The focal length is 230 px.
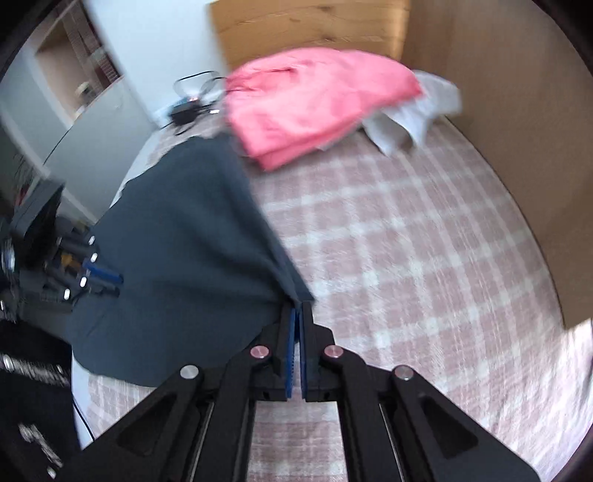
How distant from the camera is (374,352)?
0.140m

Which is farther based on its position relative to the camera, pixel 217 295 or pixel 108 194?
pixel 108 194

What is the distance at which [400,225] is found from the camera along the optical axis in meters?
0.183

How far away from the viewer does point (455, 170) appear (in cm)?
20.1

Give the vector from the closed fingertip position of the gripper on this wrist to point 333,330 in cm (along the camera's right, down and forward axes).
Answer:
(2.5, 2.3, 2.5)

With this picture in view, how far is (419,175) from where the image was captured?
20.6cm

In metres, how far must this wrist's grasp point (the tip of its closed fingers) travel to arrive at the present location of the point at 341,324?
0.044

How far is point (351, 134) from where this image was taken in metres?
0.259

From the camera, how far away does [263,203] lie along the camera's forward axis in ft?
0.751

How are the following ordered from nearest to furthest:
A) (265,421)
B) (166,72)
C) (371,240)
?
(265,421) → (371,240) → (166,72)

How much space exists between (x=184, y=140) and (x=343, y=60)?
12.29 inches

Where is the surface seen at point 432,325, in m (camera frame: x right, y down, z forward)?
(0.098, 0.057, 0.138)

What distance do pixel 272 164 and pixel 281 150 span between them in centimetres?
1.8

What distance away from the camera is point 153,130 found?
1.558 feet

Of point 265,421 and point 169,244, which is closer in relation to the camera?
point 265,421

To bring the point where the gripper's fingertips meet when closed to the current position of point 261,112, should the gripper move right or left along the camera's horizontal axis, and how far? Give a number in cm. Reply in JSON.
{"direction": "left", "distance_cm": 3.6}

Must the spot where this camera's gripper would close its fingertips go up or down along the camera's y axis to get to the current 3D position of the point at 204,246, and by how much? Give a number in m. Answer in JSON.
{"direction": "up", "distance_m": 0.037}

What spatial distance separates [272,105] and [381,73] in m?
0.134

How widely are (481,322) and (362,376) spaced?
138 mm

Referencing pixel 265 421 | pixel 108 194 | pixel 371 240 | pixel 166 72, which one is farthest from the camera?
pixel 108 194

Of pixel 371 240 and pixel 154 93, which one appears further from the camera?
pixel 154 93

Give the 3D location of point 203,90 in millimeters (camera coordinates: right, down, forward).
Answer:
(-224, -374, 414)

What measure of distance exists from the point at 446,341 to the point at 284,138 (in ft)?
0.732

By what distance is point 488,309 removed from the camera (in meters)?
0.129

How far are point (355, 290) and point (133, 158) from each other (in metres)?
0.743

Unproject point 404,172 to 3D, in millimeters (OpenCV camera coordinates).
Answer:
(113, -78, 212)

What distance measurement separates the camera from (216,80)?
1.328 ft
